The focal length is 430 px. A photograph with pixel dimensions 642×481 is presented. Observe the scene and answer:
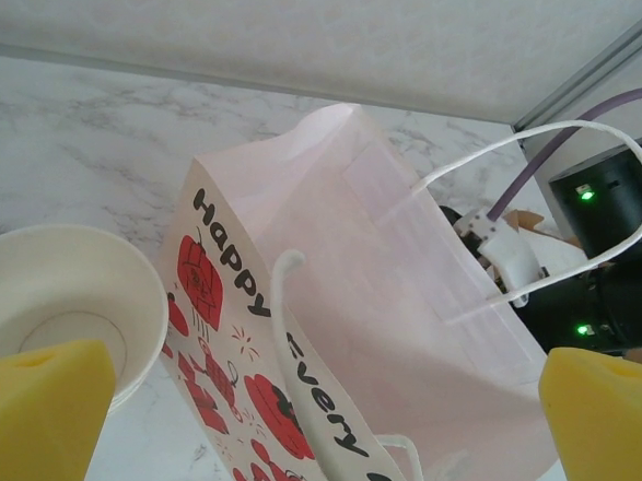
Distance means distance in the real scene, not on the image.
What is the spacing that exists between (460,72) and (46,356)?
28.43 inches

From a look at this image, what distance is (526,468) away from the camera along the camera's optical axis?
0.674 feet

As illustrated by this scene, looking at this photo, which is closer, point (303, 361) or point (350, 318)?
point (303, 361)

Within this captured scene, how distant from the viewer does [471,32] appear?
1.978 feet

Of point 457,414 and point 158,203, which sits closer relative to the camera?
point 457,414

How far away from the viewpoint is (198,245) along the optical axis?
8.59 inches

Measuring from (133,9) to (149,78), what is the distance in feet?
0.255

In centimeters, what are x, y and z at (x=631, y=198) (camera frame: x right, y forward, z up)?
(18.0, 24.4, 2.4)

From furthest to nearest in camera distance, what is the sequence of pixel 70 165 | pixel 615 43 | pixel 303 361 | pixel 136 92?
1. pixel 615 43
2. pixel 136 92
3. pixel 70 165
4. pixel 303 361

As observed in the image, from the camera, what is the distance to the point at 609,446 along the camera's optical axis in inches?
2.88

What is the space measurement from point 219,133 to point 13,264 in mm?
356

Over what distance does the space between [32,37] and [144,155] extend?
18.5cm

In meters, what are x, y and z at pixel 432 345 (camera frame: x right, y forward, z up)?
(0.077, 0.294, -0.072)

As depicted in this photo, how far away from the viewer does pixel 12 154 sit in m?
0.414

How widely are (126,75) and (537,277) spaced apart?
49.3 centimetres

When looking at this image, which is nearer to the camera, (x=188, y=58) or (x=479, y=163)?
(x=188, y=58)

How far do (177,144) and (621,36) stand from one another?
714 millimetres

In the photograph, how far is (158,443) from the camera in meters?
0.364

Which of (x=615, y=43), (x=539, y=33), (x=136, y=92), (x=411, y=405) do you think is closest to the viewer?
(x=411, y=405)

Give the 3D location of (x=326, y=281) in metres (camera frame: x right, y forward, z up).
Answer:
(0.004, 0.342, -0.033)

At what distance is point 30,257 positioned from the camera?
8.10 inches

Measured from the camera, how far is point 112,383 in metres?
0.098

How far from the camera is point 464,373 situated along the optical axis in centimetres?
28.5
